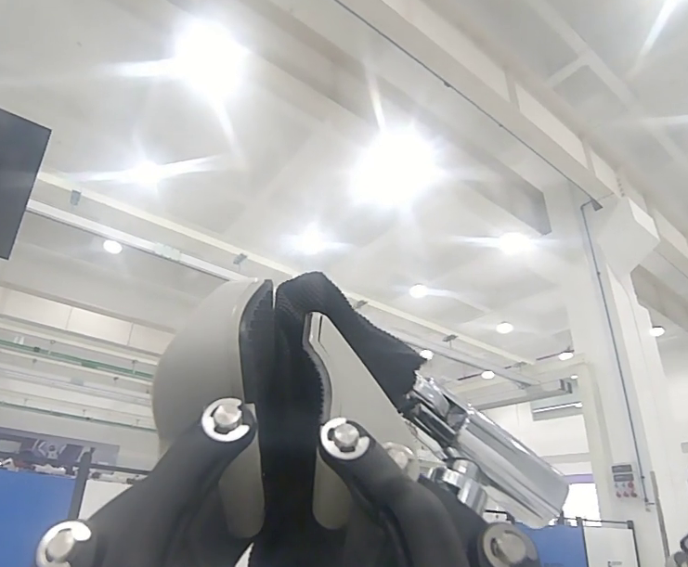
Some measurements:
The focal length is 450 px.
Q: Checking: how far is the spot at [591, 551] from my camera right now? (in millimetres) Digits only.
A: 5323
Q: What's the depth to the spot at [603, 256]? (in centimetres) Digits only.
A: 656.9
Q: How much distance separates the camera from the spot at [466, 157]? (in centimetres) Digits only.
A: 560.0
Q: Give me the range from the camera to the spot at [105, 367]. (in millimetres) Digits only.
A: 6598
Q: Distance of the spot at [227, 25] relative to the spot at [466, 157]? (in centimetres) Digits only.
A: 302.4
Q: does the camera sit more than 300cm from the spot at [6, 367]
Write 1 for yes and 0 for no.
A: 1
